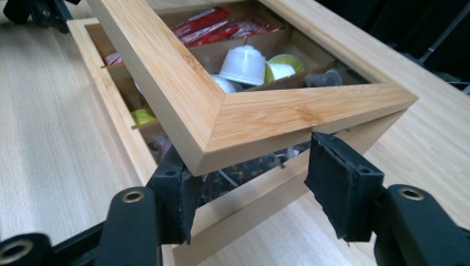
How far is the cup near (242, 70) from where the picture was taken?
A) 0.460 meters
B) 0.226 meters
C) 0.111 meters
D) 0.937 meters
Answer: B)
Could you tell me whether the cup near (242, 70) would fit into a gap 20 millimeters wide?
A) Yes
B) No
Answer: B)
